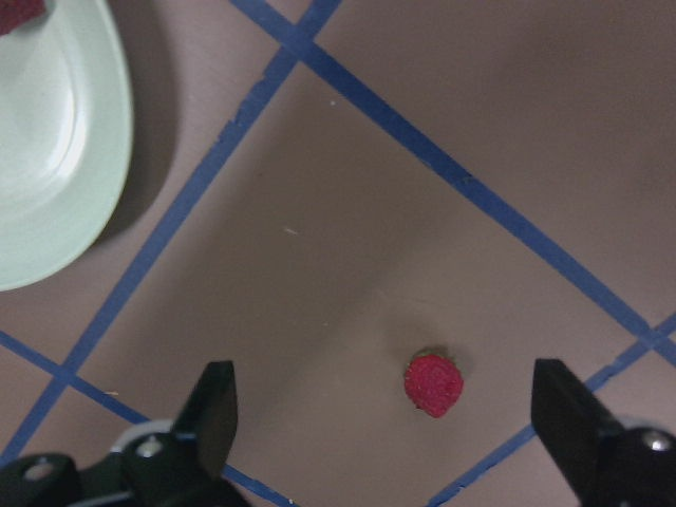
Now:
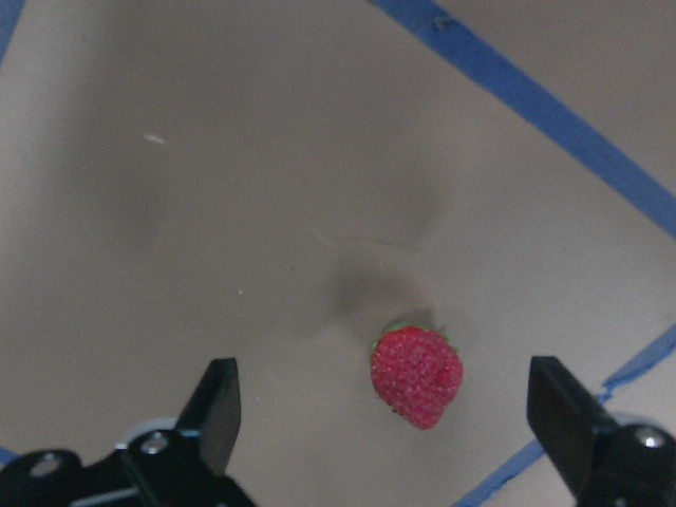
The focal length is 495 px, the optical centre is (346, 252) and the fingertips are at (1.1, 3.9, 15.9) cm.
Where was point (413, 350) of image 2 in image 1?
[433, 369]
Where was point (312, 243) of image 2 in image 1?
[375, 298]
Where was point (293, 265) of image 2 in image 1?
[361, 311]
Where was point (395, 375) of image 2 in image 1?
[420, 383]
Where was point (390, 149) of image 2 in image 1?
[429, 246]
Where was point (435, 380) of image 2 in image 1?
[445, 389]
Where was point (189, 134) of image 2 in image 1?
[311, 229]
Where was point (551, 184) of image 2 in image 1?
[527, 272]
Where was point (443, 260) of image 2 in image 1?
[456, 314]
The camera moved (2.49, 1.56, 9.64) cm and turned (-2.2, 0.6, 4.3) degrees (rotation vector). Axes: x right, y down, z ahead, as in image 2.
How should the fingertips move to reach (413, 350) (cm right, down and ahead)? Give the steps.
Match in image 1: (433, 369)
Lens distortion: small
With the camera's turn undone = (433, 369) rotated by (2.2, -0.6, -4.3) degrees = (435, 342)
Parallax in x = 435 - 413 = 22 px
Pixels from centre = 435 - 346 = 89 px
Depth = (focal length × move right - pixels from centre × move ahead) / parallax = (495 × 2.49 - 89 × 9.64) / 22 = (1232.55 - 857.96) / 22 = 374.59 / 22 = 17.0 cm
Right of the camera = (x - centre x) × depth / focal length = (413 - 346) × 17.0 / 495 = 2.3 cm
Down from the camera = (y - centre y) × depth / focal length = (350 - 252) × 17.0 / 495 = 3.4 cm
Offset = (right, down, depth) - fingertips = (2.3, 3.4, 17.0) - (1.1, 3.9, 15.9) = (1.2, -0.5, 1.1) cm
Between the fingers? maybe
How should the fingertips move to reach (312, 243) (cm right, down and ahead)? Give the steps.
Match in image 1: (375, 298)
Lens distortion: small
With the camera's turn undone = (375, 298) rotated by (2.2, -0.6, -4.3) degrees = (372, 277)
Parallax in x = 372 - 312 = 60 px
Pixels from centre = 372 - 346 = 26 px
Depth = (focal length × move right - pixels from centre × move ahead) / parallax = (495 × 2.49 - 26 × 9.64) / 60 = (1232.55 - 250.64) / 60 = 981.91 / 60 = 16.4 cm
Right of the camera = (x - centre x) × depth / focal length = (312 - 346) × 16.4 / 495 = -1.1 cm
Down from the camera = (y - centre y) × depth / focal length = (243 - 252) × 16.4 / 495 = -0.3 cm
Offset = (right, down, depth) - fingertips = (-1.1, -0.3, 16.4) - (1.1, 3.9, 15.9) = (-2.2, -4.2, 0.5) cm
Between the fingers? no
